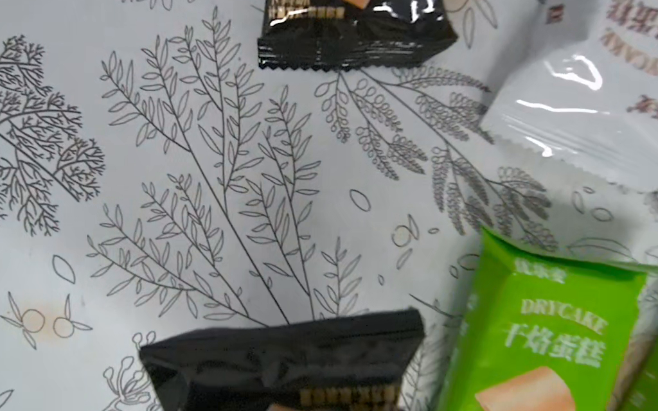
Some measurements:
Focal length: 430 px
Q: How far back from the lens is point x=201, y=192? Use a full sentence.
A: Relative to the camera, point x=201, y=192 sits at a depth of 0.125 meters.
Q: Point x=153, y=275 closer than 0.08 meters to the lens? Answer yes or no.
A: no
Q: Where along the depth axis is point x=460, y=241, counting from the camera? Use a full sentence.
A: From the viewpoint of this photo, point x=460, y=241 is 0.141 meters away.
